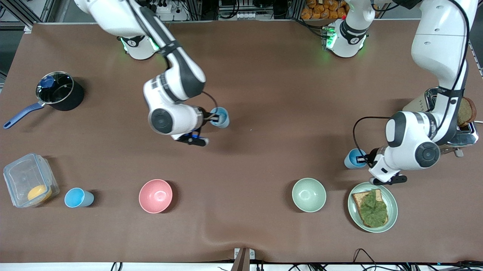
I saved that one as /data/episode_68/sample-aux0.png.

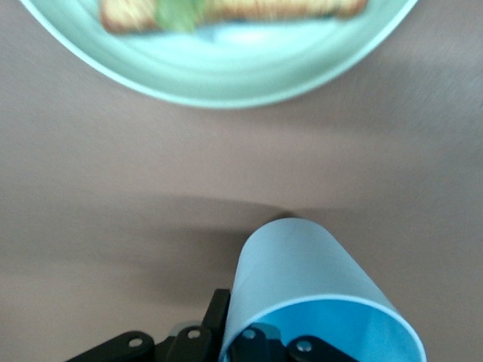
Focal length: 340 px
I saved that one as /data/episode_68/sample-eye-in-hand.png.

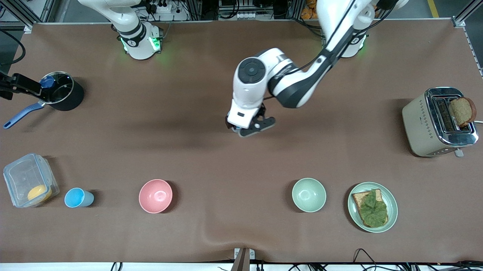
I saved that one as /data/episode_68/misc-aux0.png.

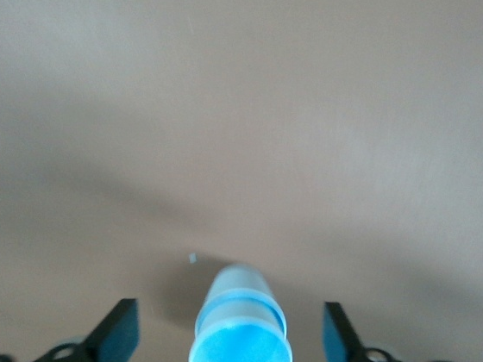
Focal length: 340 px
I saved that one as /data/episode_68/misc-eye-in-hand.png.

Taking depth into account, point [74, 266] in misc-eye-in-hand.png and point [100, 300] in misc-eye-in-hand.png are 0.04 m apart.
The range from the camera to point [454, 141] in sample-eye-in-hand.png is 0.18 m.
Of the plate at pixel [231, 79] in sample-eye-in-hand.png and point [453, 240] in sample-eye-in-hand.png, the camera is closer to the plate at pixel [231, 79] in sample-eye-in-hand.png.
